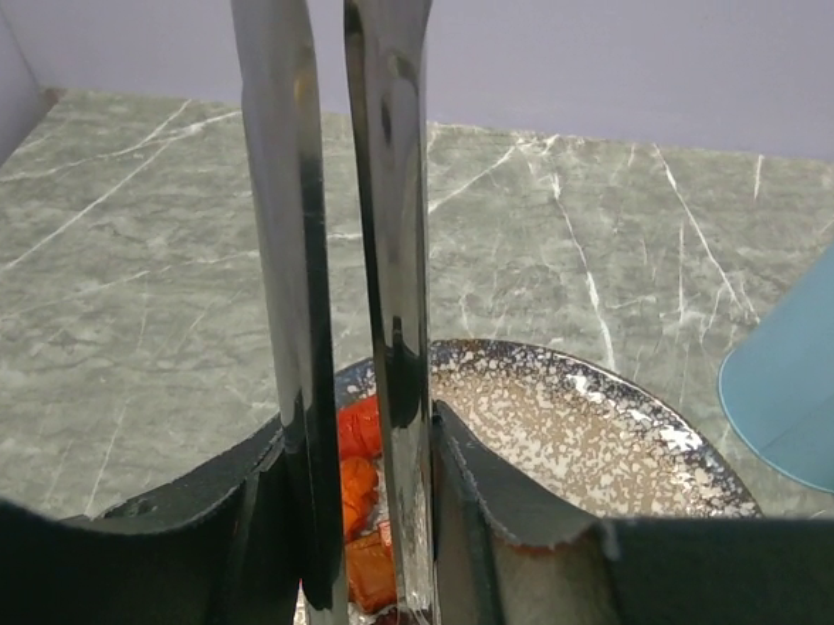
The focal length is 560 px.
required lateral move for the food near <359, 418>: left
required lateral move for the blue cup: right
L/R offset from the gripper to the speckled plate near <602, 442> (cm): right 12
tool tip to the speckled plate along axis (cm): 7
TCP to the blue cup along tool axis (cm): 9
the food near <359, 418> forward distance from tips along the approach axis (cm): 7
